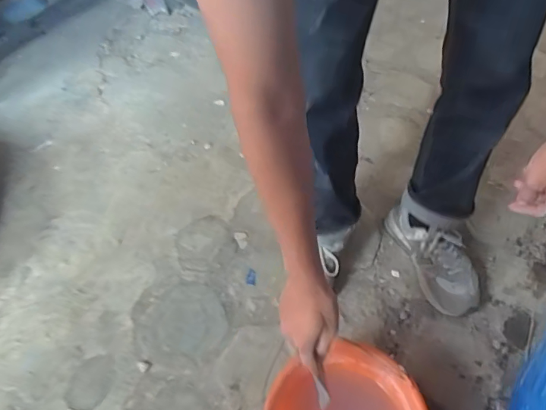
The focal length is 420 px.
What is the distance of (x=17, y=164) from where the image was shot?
1239mm

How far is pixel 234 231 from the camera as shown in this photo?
1.065m

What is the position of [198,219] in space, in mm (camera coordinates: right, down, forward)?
(-191, 31, 1093)

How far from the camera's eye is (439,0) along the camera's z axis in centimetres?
142.0

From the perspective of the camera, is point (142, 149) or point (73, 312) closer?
point (73, 312)

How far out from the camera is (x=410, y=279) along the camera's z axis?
96.9 cm

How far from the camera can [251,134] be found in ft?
1.227

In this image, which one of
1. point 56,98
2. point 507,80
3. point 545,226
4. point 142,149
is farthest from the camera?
point 56,98

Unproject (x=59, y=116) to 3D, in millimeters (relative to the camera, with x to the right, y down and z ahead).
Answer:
(-707, -298, 1369)

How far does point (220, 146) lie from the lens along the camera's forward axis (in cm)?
124.6

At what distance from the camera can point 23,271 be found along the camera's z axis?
1059 mm

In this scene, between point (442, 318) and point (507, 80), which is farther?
point (442, 318)

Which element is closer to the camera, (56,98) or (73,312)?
(73,312)

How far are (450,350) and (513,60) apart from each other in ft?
1.803

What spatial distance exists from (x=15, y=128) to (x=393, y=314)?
1.264m

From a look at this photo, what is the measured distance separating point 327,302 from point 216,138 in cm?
82.6

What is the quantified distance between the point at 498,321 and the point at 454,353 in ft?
0.394

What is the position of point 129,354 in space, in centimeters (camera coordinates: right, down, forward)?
(-30.1, 30.7, 92.3)

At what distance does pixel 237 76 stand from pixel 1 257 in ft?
3.355

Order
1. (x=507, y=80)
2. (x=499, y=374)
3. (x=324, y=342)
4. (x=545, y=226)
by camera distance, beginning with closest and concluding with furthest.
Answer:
(x=324, y=342)
(x=507, y=80)
(x=499, y=374)
(x=545, y=226)

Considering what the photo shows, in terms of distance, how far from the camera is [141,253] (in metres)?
1.056

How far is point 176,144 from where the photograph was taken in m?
1.244

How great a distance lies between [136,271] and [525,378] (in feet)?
2.619
